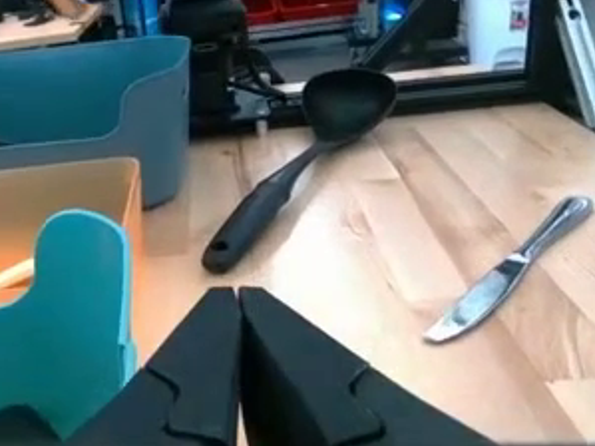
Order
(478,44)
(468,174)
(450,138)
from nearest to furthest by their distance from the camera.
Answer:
(468,174)
(450,138)
(478,44)

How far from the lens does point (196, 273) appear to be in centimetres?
45.5

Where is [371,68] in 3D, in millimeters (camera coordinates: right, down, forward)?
(75, -165, 708)

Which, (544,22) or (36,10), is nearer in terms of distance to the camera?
(544,22)

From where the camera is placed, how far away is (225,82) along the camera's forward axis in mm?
707

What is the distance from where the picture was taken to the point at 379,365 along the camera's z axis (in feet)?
1.196

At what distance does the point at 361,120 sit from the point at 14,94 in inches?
13.92

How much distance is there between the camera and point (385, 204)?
543mm

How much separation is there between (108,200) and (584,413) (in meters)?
0.329

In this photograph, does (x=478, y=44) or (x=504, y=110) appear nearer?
(x=504, y=110)

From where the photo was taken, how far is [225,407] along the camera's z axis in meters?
0.067

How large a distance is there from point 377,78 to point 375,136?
0.062m

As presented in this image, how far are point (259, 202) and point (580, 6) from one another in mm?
422

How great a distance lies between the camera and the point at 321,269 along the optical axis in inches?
17.86

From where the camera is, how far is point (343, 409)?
6.7 cm

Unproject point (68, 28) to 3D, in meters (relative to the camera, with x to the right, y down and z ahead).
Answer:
(-0.727, -0.621, 1.950)

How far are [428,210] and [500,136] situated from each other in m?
0.180

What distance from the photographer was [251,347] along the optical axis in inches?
3.39

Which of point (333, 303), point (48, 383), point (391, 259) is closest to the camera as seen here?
point (48, 383)

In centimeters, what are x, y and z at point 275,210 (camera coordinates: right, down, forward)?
(-1.9, -1.0, 50.7)

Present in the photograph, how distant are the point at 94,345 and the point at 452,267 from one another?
0.255 metres

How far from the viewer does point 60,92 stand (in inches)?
24.51

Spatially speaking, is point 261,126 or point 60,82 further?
point 261,126
